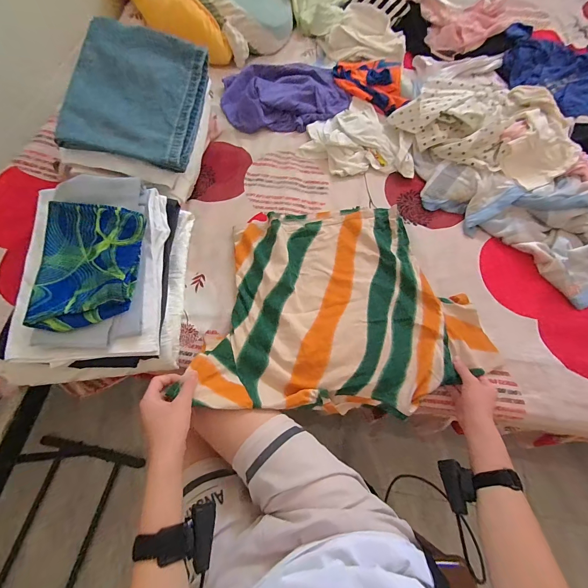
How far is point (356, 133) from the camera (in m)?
0.85
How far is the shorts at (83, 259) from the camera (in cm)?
53.4
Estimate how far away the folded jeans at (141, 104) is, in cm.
65.9
